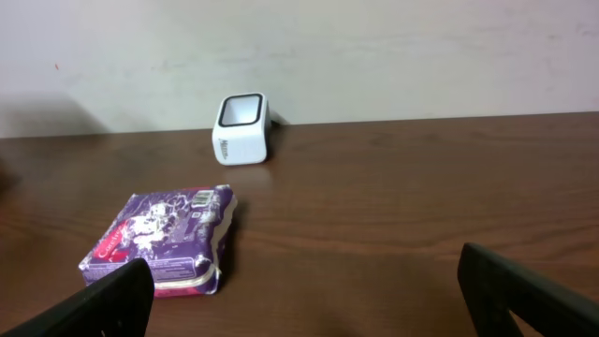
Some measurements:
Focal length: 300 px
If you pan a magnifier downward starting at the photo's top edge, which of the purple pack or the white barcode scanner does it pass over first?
The white barcode scanner.
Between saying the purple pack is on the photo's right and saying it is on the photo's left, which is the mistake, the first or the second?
The first.
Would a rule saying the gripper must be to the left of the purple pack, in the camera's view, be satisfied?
No.
